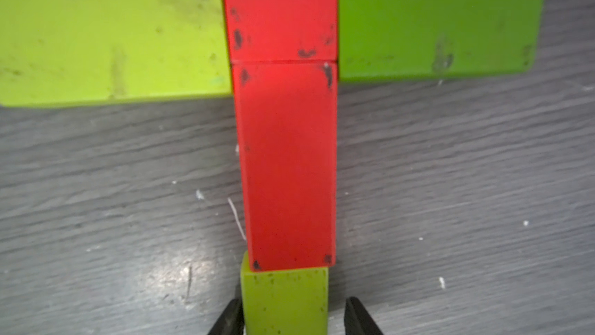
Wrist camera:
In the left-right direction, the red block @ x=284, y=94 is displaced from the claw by 5 mm left.
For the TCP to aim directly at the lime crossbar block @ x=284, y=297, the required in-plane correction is 5 mm left and 19 mm up.
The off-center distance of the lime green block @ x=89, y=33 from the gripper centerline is 54 mm left.
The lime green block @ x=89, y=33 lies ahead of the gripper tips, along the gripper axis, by 5 mm.
